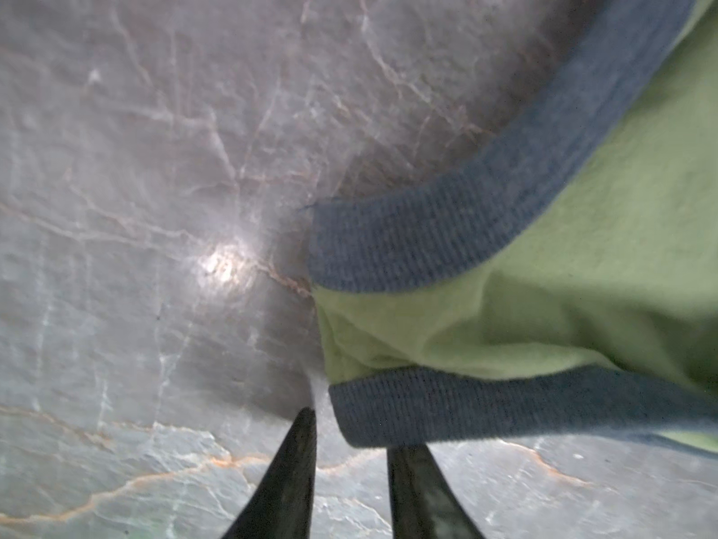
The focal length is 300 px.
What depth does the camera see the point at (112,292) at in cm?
around 8.1 cm
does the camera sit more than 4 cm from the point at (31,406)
yep
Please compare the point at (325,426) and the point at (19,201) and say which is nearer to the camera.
the point at (19,201)
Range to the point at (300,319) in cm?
around 8.8 cm
